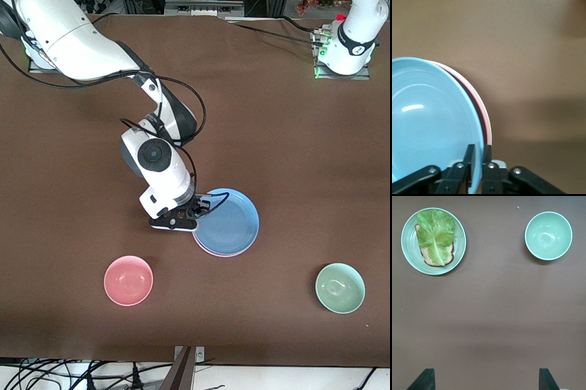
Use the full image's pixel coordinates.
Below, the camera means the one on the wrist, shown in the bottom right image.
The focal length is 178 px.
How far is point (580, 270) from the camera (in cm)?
55.5
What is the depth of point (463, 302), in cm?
57.3
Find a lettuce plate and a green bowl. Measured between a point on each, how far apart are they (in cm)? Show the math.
Lettuce plate: at (433, 240), depth ≈ 52.5 cm
Green bowl: at (548, 235), depth ≈ 53.4 cm
Gap across the image ≈ 34.6 cm
Depth gap = 53.4 − 52.5 = 0.9 cm
Straight-line distance = √(gap across the image² + depth gap²) = √(34.6² + 0.9²) = 34.6 cm
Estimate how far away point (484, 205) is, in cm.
54.4
